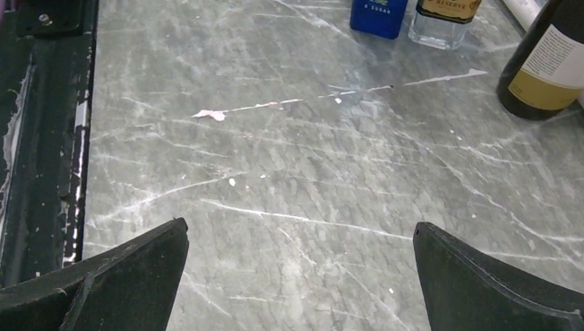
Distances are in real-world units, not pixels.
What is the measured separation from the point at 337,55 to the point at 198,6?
187 mm

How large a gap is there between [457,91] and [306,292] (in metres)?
0.27

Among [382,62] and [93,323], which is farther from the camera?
[382,62]

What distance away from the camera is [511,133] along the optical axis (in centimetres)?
39.1

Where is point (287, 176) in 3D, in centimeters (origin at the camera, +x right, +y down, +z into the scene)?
(-0.3, 1.0, 37.1)

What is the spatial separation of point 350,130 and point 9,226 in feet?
1.06

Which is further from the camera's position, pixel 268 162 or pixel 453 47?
pixel 453 47

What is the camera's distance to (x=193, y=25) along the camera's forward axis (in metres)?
0.48

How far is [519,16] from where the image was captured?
0.46m

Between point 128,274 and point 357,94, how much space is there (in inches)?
13.84

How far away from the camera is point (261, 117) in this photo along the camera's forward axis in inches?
16.03

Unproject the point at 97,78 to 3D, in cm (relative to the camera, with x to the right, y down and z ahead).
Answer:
(-21.2, -9.4, 43.8)

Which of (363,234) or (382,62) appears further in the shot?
(382,62)

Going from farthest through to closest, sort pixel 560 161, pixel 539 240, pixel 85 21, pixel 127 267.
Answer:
pixel 85 21 > pixel 560 161 > pixel 539 240 > pixel 127 267

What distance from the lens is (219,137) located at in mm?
395

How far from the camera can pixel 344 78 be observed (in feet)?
1.42

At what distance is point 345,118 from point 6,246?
32.7 centimetres

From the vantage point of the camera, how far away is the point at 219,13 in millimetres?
489

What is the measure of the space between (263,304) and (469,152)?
24.6 cm

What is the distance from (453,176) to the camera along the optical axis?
367 millimetres

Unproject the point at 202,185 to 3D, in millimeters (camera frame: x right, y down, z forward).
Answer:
(-83, 19, 368)

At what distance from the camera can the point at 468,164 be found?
14.71 inches

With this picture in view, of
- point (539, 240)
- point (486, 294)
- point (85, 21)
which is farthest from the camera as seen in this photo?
point (85, 21)
